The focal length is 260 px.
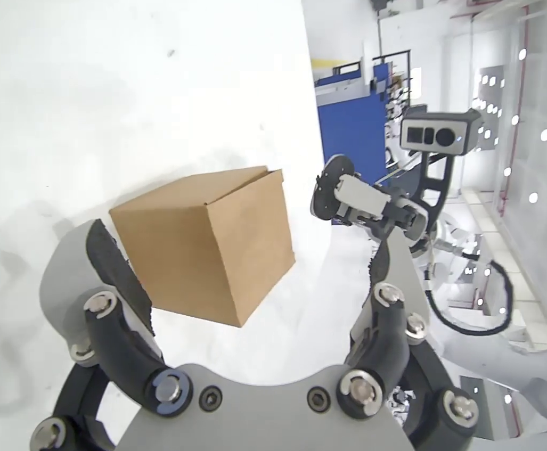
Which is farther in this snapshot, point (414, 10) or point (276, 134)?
point (414, 10)

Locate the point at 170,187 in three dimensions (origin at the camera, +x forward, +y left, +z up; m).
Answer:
(0.184, 0.076, 0.028)

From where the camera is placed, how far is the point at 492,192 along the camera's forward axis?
623.2 cm

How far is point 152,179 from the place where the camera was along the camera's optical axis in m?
0.189

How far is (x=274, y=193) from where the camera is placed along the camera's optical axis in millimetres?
179

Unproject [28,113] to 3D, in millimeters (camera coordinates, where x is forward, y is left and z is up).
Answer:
(118, 125, 57)

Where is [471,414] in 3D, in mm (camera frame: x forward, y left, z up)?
(63, -51, -49)

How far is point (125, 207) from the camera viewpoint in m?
0.156

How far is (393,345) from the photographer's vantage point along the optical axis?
7.1 cm

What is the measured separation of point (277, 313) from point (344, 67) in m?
4.198

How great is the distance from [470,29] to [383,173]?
22.978 ft

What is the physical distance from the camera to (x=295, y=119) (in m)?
0.466

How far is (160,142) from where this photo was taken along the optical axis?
19.7 centimetres

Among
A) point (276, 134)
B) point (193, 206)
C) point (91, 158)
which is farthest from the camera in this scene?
point (276, 134)

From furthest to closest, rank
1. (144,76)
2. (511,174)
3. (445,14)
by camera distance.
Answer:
(511,174) > (445,14) > (144,76)

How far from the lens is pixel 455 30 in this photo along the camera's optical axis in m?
5.383

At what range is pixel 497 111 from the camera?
563.8cm

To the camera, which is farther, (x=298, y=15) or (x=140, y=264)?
(x=298, y=15)

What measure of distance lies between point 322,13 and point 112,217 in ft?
13.576

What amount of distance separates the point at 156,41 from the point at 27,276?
0.188 metres

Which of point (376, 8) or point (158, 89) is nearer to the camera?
point (158, 89)

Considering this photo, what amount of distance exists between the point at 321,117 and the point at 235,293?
1152 millimetres

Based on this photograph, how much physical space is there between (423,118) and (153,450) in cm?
30.6
